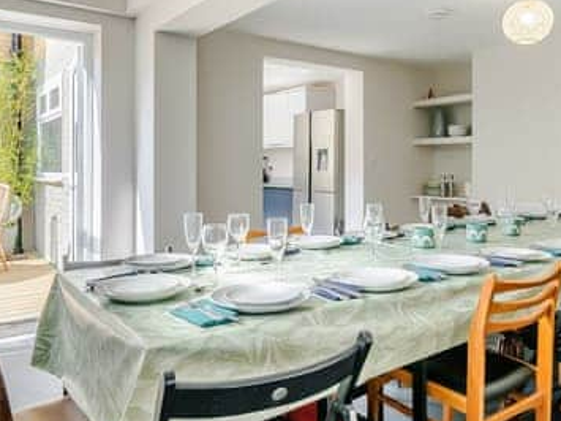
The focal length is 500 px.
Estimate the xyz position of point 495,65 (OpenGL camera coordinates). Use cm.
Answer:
(213, 146, -503)

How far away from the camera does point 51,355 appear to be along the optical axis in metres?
1.66

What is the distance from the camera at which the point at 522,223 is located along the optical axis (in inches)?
124

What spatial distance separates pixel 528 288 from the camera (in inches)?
67.9

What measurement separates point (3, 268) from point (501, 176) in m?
5.22

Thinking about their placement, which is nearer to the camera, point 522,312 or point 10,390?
point 522,312

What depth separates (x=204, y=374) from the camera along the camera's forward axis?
1190mm

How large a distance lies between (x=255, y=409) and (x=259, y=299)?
0.47 m

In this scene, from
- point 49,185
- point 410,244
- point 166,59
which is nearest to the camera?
point 410,244

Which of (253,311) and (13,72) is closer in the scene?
(253,311)

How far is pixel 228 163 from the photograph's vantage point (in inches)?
168

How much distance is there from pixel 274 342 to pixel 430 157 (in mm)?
5421

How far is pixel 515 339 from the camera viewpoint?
87.6 inches

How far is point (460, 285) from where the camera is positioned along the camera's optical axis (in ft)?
5.79

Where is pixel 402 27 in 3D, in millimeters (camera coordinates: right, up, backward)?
(1055, 1611, -4307)

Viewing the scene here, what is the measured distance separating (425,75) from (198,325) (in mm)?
5565

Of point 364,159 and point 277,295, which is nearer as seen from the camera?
point 277,295

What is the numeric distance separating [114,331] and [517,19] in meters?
2.89

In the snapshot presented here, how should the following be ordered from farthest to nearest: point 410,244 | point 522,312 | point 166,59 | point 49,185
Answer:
point 49,185 → point 166,59 → point 410,244 → point 522,312

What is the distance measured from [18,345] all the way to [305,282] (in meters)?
2.27

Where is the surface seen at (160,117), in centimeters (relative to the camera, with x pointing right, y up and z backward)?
(-81, 62, -322)

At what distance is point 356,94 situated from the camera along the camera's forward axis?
18.2 ft

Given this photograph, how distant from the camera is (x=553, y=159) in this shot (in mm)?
4731
